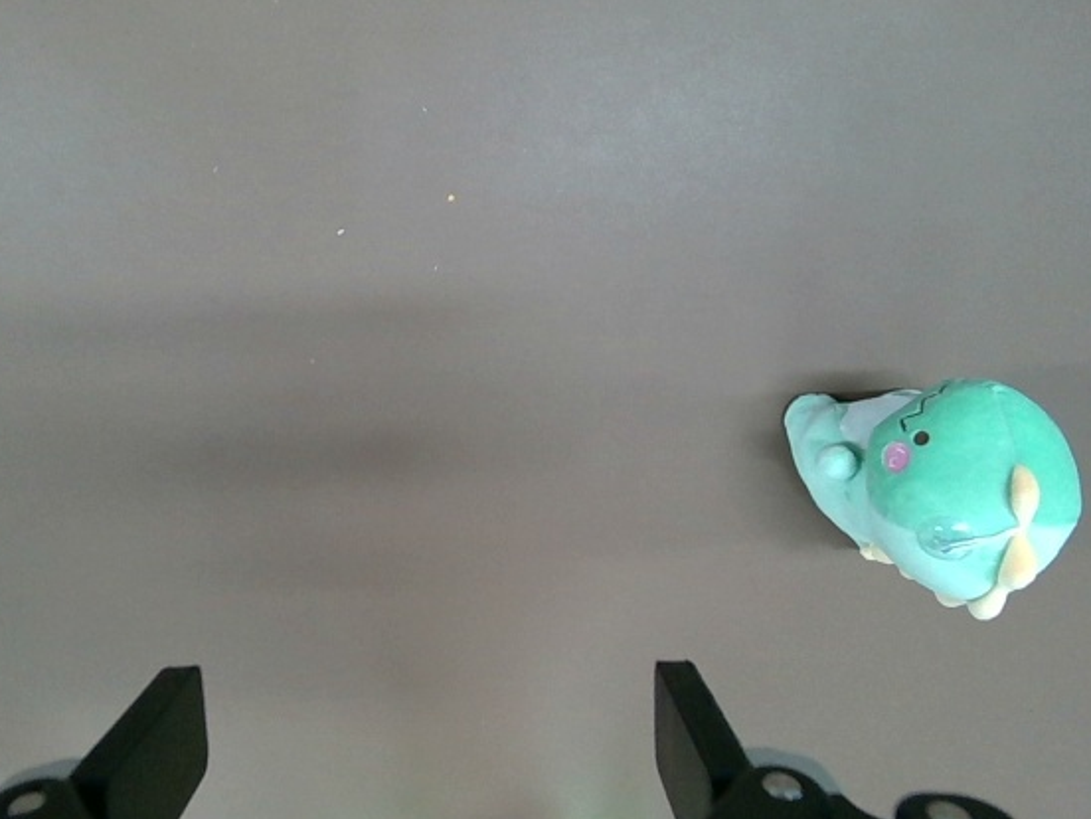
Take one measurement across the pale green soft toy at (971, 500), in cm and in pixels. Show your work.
True span ≈ 14.2 cm
Opposite edges: (869, 398), (1040, 569)
Span in pixels = √((1040 − 869)² + (569 − 398)²) = 242 px
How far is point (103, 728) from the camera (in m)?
0.660
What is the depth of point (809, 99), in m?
0.511
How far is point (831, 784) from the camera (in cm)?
64.4
